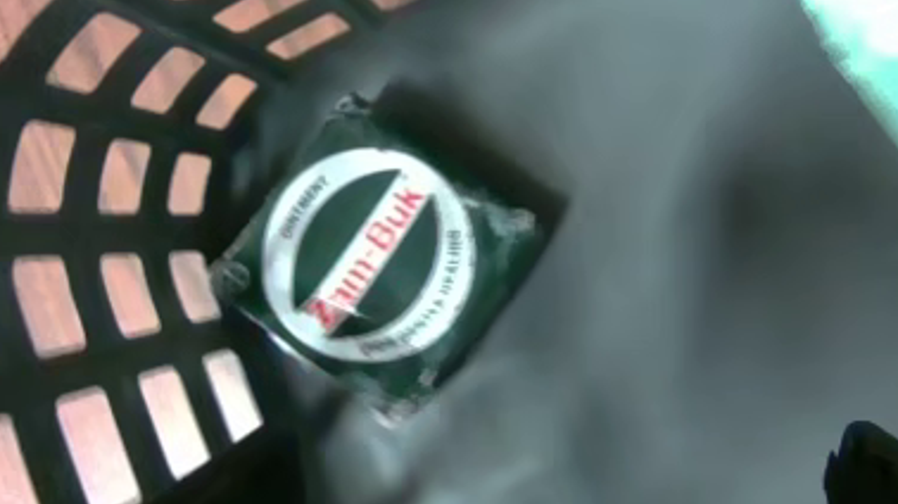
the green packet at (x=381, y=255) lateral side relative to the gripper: left
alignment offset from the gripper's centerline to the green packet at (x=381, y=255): 4.7 cm left and 3.2 cm down
